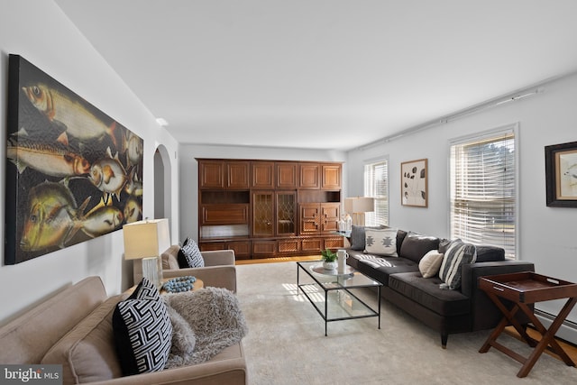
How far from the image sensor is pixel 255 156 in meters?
6.65

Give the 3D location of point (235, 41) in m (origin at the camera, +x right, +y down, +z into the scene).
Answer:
(-0.38, -1.10, 2.08)

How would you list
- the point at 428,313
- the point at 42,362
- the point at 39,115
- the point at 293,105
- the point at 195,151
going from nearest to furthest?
the point at 42,362
the point at 39,115
the point at 428,313
the point at 293,105
the point at 195,151

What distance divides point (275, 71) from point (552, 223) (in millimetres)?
3061

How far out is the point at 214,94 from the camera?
3.18 meters

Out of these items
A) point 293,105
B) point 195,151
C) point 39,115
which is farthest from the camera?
point 195,151

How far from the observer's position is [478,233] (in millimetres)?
3680

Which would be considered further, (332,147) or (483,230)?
(332,147)

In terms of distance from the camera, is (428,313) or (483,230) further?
(483,230)

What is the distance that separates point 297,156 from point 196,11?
5.27m

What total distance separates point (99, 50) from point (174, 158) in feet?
11.4

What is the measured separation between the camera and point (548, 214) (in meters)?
2.86

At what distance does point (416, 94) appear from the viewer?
3156mm

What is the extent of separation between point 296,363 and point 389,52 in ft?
8.59

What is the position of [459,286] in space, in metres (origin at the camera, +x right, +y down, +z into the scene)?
(1.66, 0.91, 2.79)

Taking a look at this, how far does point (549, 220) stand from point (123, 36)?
407 cm

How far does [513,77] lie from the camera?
107 inches

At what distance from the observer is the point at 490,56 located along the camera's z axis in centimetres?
230

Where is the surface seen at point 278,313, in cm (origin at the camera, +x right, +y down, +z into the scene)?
(-12, 141, 336)

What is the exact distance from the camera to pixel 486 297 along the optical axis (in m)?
2.67

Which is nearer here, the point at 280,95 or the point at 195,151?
the point at 280,95

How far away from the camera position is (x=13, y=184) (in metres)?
1.28

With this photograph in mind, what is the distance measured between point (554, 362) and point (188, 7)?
381cm
